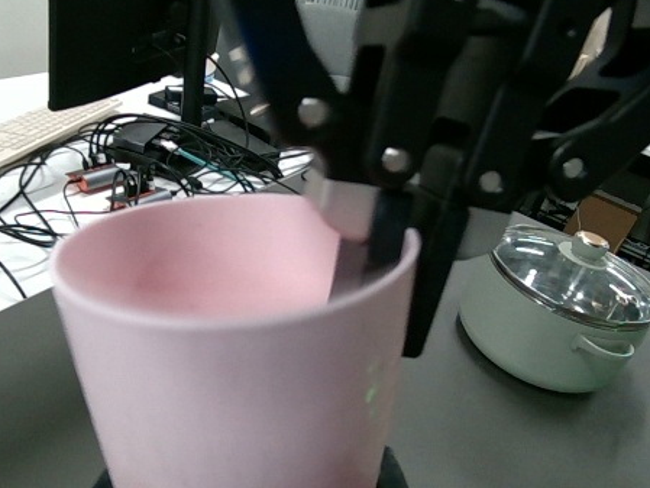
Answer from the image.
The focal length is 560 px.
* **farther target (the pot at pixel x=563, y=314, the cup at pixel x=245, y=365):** The pot
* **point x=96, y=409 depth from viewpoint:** 10.4 centimetres
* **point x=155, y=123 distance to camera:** 110.0 centimetres
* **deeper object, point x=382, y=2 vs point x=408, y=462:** Point x=408, y=462
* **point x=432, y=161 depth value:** 13.2 centimetres
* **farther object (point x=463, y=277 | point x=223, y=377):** Point x=463, y=277
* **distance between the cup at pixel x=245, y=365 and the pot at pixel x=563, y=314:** 69.1 centimetres
